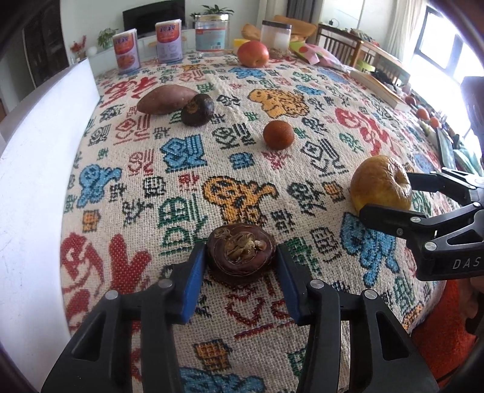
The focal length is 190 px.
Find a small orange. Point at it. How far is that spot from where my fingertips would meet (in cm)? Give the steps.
Where the fingertips would meet: pixel (239, 248), depth ≈ 13.1 cm
Small orange: pixel (278, 135), depth ≈ 17.1 cm
Ahead = object depth - fingertip depth = 17.1 - 13.1 = 4.0 cm
Right of the fingertips ≈ 3.8 cm
Down from the fingertips ≈ -9.7 cm
Distance = √(ahead² + right² + down²) = √(4.0² + 3.8² + (-9.7)²) = 11.2 cm
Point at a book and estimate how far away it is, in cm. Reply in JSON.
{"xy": [377, 88], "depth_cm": 36.9}
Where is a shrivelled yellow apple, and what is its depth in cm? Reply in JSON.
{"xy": [381, 183], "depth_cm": 11.8}
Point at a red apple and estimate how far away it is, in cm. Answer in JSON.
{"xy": [252, 53], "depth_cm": 29.6}
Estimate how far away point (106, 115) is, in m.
0.22
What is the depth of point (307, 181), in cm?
16.7
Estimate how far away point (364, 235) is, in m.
0.14
